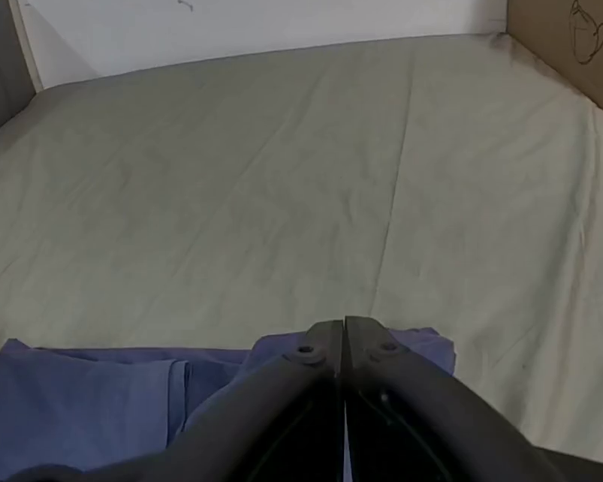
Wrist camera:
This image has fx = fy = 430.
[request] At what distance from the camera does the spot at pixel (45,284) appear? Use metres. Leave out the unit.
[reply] 0.48
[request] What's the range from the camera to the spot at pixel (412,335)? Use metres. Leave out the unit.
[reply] 0.35
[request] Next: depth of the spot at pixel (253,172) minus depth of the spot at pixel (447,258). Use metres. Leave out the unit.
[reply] 0.18
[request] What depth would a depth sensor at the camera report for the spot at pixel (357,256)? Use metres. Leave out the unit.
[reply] 0.45
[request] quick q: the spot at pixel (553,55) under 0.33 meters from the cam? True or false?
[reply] False.
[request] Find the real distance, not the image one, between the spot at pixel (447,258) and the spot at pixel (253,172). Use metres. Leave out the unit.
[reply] 0.31
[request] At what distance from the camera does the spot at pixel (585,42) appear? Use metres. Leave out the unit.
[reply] 0.62
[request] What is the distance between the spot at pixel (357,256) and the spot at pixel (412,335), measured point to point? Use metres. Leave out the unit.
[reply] 0.12
